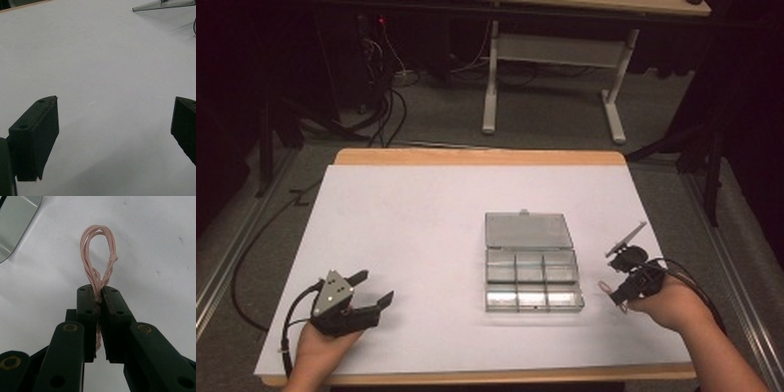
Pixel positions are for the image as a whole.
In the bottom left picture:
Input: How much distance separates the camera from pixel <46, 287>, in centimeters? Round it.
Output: 13cm
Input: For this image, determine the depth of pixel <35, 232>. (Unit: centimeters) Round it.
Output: 12cm
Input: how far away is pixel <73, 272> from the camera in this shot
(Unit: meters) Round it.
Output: 0.13m
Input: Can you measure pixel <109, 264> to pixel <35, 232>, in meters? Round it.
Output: 0.06m
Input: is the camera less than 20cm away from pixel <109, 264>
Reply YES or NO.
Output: YES
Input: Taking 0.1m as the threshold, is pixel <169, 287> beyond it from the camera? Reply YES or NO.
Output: YES
